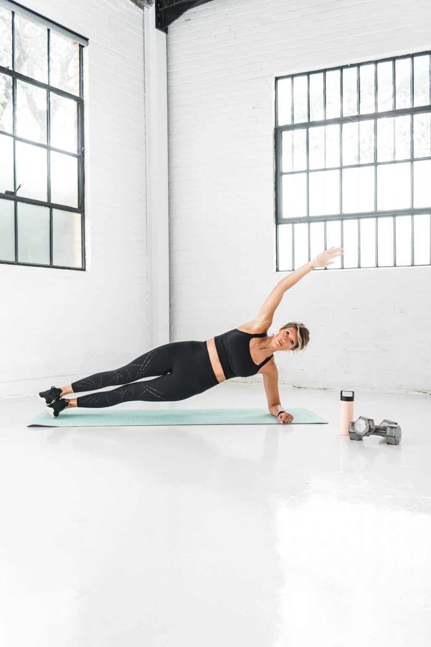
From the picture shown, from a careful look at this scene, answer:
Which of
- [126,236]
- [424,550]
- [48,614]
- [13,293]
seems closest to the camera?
[48,614]

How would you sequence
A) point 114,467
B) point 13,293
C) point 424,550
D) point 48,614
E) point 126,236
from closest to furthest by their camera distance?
point 48,614 < point 424,550 < point 114,467 < point 13,293 < point 126,236

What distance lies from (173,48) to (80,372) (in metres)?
4.16

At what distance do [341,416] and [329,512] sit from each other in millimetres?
1434

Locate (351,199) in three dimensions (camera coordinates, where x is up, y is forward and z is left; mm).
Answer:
(1325, 5793, -1456)

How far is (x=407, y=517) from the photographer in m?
1.96

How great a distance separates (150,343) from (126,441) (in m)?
3.46

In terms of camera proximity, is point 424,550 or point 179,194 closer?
point 424,550

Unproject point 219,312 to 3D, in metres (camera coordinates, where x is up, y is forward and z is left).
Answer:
(0.13, 6.47, -0.05)

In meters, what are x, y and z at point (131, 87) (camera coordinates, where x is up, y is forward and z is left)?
(2.79, 6.42, 0.99)

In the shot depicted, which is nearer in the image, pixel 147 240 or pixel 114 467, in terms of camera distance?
pixel 114 467

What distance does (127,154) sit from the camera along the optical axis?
6352 mm

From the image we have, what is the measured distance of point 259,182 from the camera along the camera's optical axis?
6219 mm

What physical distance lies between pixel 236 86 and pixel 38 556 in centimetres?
590

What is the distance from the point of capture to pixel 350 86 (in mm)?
5789

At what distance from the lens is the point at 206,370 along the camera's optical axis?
3.60 m

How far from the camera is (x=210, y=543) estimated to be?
1.74 metres

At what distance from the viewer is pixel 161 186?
6652 mm

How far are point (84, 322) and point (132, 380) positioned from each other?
2.26 m

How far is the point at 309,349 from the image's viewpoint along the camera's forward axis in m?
5.99

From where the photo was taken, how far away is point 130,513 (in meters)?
2.01

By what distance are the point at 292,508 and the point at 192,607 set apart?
0.80m
